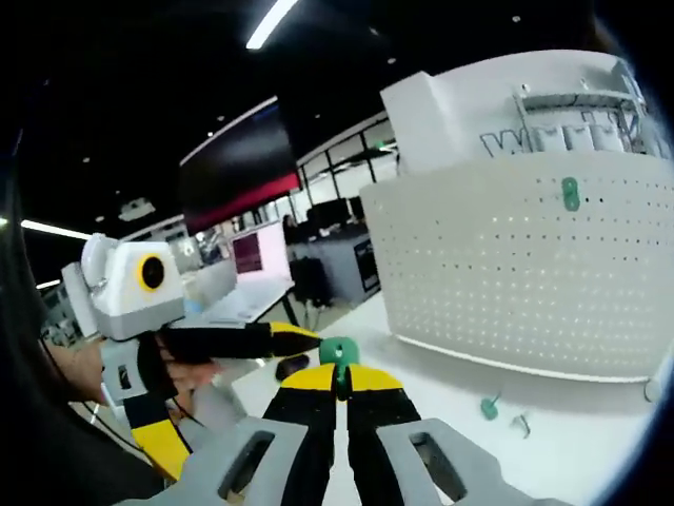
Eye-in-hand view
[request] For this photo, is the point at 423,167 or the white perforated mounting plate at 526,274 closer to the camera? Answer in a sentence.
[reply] Looking at the point at 423,167 and the white perforated mounting plate at 526,274, what sits nearer the lens is the white perforated mounting plate at 526,274.
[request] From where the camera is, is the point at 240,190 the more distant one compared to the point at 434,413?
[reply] Yes.
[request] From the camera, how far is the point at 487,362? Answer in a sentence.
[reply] Along the camera's viewing axis, the point at 487,362 is 33.9 cm out.
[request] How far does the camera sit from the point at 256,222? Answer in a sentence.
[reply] In camera coordinates, the point at 256,222 has a depth of 86.0 cm.
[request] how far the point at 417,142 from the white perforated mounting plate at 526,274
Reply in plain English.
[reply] Straight-line distance, the point at 417,142 to the white perforated mounting plate at 526,274: 265.9 cm.
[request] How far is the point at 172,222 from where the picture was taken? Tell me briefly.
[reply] The point at 172,222 sits 413.2 cm from the camera.
